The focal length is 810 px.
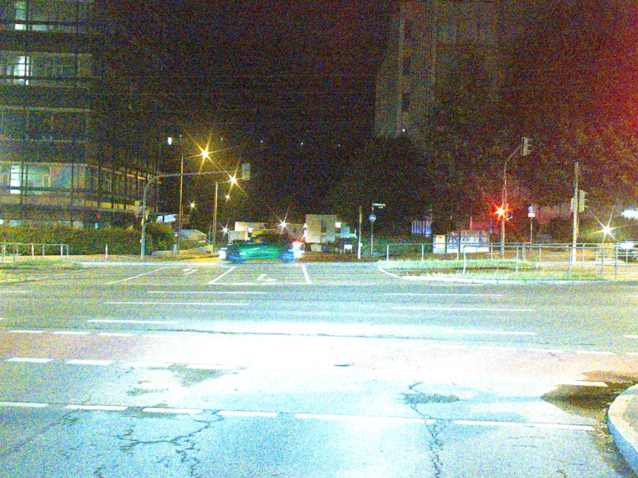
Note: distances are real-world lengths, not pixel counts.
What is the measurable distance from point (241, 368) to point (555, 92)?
4832 centimetres

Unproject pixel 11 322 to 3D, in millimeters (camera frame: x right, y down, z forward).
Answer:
(-5110, 1327, 13652)

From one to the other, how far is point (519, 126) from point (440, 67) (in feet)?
35.5

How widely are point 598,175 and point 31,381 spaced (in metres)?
51.3

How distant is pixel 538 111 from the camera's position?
5532 cm

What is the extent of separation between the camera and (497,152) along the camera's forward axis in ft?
165

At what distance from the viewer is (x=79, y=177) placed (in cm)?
5963

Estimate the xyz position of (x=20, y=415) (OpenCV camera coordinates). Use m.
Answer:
(-2.47, 1.39, 6.80)

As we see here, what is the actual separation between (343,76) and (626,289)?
11.7 metres

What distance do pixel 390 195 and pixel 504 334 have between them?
4539 centimetres

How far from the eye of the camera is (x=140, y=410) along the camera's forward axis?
708 centimetres

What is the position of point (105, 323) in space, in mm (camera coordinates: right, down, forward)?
(-3551, 1338, 13570)

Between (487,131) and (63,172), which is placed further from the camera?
(63,172)

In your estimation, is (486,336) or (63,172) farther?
(63,172)

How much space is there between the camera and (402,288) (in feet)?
71.2

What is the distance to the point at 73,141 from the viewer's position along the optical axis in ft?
194

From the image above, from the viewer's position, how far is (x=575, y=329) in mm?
13828

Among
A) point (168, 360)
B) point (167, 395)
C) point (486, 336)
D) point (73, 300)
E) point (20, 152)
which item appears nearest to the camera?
point (167, 395)

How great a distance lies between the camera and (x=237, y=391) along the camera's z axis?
7979mm

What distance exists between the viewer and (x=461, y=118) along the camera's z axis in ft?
175

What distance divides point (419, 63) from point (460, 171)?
72.9 ft

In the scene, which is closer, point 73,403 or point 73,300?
point 73,403

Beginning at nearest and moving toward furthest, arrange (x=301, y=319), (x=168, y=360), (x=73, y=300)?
(x=168, y=360), (x=301, y=319), (x=73, y=300)
